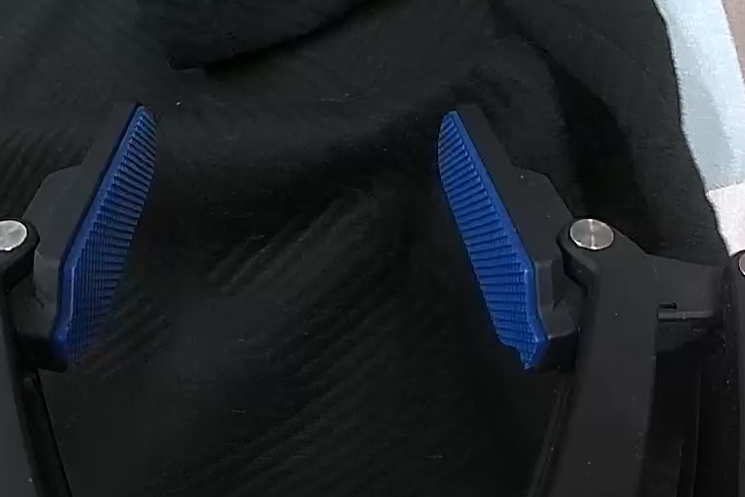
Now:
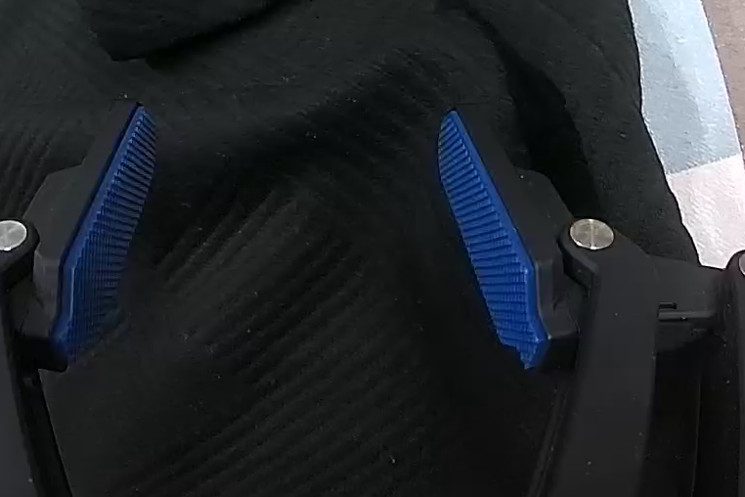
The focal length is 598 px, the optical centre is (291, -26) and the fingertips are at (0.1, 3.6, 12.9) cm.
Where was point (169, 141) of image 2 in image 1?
[224, 151]
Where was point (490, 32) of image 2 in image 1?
[546, 57]
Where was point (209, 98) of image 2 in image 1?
[275, 111]
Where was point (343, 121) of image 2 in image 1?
[406, 137]
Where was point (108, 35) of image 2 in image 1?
[172, 44]
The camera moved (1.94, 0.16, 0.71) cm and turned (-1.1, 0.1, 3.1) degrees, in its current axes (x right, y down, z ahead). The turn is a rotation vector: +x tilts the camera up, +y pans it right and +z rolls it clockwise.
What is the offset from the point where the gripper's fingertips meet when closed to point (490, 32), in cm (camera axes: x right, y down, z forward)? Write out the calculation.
Match in image 1: (546, 57)
Lens distortion: too large to triangulate
Estimated depth ≈ 14.0 cm
Right of the camera ≈ 4.9 cm
Down from the camera ≈ 1.4 cm
Offset = (right, down, depth) - fingertips = (4.9, 1.4, 14.0) - (0.1, 3.6, 12.9) = (4.8, -2.2, 1.1) cm
Would closing now pinch that exact spot? no
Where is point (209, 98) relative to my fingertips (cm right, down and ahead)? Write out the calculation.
Match in image 1: (275, 111)
Lens distortion: small
With the camera's turn undone = (275, 111) rotated by (1.1, -0.1, -3.1) degrees = (281, 100)
Parallax in x = 281 - 209 = 72 px
Pixels from centre = 281 - 291 = -10 px
Depth = (focal length · move right - pixels from centre · move ahead) / parallax = (598 · 1.94 - (-10) · 0.71) / 72 = (1160.12 - (-7.1)) / 72 = 1167.22 / 72 = 16.2 cm
Right of the camera = (x - centre x) · depth / focal length = (209 - 291) · 16.2 / 598 = -2.2 cm
Down from the camera = (y - centre y) · depth / focal length = (98 - (-26)) · 16.2 / 598 = 3.4 cm
Offset = (right, down, depth) - fingertips = (-2.2, 3.4, 16.2) - (0.1, 3.6, 12.9) = (-2.3, -0.2, 3.3) cm
Would closing now pinch that exact spot? no
